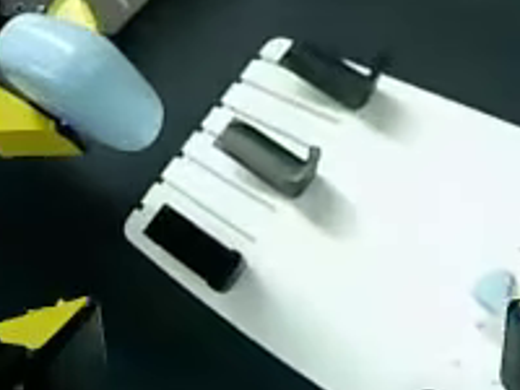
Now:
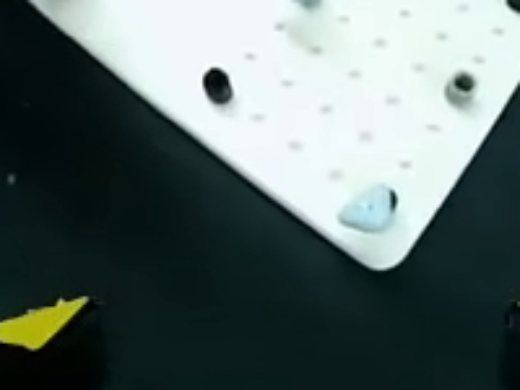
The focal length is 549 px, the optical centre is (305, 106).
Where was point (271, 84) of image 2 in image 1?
[481, 388]
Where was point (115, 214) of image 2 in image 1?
out of view
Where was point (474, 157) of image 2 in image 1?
out of view
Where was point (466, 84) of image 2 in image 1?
out of view
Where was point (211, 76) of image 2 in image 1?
out of view
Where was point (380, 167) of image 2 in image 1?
out of view
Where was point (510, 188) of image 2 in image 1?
out of view
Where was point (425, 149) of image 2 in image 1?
out of view
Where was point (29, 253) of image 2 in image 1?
out of view
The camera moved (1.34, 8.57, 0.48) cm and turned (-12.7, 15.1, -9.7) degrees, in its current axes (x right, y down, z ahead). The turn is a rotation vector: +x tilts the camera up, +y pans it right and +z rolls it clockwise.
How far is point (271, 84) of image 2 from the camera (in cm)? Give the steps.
In image 1: (481, 388)
Lens distortion: too large to triangulate
Depth by eye ~ 22.9 cm
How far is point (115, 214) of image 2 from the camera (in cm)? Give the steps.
In image 1: out of view, so can't triangulate
Depth by eye ~ 21.5 cm
